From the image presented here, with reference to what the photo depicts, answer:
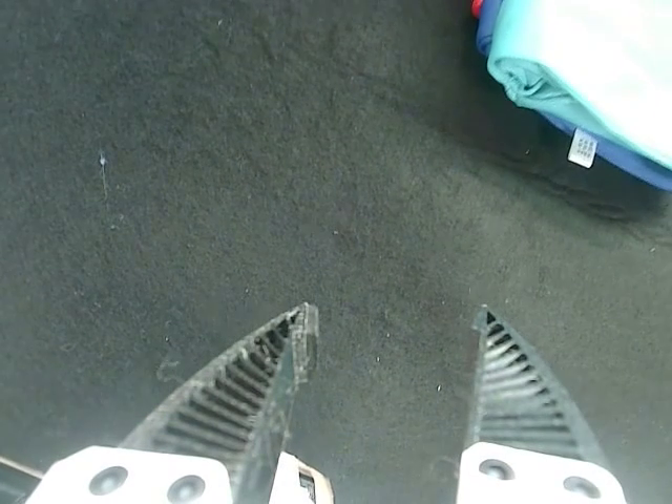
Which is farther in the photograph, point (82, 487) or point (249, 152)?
point (249, 152)

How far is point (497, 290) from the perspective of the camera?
10.99 inches

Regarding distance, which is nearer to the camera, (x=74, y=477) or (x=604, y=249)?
(x=74, y=477)

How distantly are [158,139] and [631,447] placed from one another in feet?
1.07

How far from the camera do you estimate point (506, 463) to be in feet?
0.25

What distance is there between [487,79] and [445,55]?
0.03 metres

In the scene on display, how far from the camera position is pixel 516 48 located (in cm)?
22.8

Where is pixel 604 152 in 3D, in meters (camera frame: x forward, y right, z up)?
(0.271, 0.155, 0.053)

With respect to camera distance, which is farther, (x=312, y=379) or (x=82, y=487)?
(x=312, y=379)

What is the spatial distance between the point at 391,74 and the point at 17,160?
0.21m

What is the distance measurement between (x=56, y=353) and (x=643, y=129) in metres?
0.32

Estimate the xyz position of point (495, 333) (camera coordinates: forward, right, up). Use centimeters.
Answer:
(11.6, 4.0, -2.1)

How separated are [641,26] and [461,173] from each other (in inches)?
4.52

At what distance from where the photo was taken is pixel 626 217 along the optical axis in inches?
11.63

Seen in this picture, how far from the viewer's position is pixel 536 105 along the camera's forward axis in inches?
9.95

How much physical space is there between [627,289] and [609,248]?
2.7 cm

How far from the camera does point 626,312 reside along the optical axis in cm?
29.1

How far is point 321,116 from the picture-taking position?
269 mm

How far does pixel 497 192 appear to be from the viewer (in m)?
0.28

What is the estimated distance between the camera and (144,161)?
254 millimetres

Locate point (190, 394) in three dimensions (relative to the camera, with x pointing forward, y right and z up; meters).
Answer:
(0.095, -0.028, -0.030)
